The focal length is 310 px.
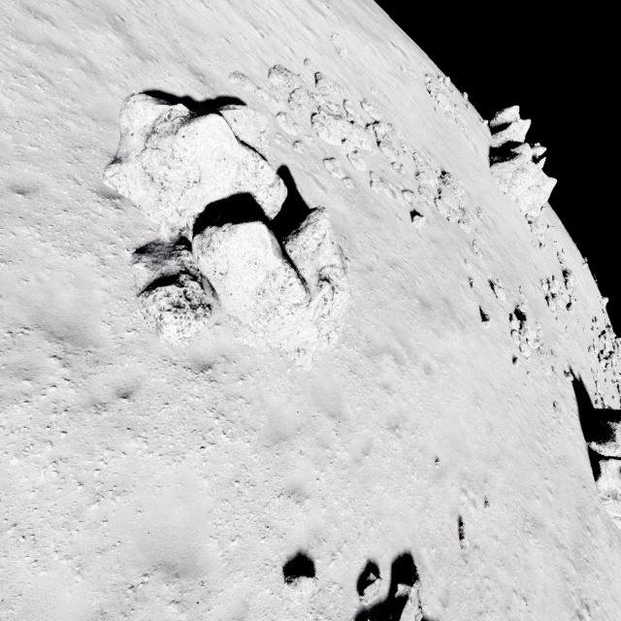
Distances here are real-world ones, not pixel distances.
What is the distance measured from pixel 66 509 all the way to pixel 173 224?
5482 millimetres

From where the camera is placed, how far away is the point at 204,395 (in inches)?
239

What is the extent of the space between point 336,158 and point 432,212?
6.38m

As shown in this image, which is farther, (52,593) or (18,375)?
(18,375)

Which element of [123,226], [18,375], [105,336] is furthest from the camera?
[123,226]

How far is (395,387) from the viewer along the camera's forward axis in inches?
382

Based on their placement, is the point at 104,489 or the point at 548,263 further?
the point at 548,263

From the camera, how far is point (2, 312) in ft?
15.7

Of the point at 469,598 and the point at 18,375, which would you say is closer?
the point at 18,375

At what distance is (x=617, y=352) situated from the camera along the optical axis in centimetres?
4475

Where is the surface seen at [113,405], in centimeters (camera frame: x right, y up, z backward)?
(-326, -156, -513)

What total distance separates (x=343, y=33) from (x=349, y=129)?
9.83 m

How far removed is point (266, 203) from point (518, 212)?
26429 millimetres

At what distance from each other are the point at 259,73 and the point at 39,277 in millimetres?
11184

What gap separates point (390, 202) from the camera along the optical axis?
14.1m

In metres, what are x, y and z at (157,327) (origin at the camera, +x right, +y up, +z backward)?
(-2.88, -0.32, -5.86)

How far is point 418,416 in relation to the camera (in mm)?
9867

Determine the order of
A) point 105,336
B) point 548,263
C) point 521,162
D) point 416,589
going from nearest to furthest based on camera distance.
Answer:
point 105,336 → point 416,589 → point 521,162 → point 548,263

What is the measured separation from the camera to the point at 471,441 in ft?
36.5

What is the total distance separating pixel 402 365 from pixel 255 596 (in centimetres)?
709

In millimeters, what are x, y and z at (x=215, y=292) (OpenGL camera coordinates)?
(-2089, 396, -6855)

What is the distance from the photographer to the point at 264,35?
13.4m

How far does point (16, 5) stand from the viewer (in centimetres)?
714
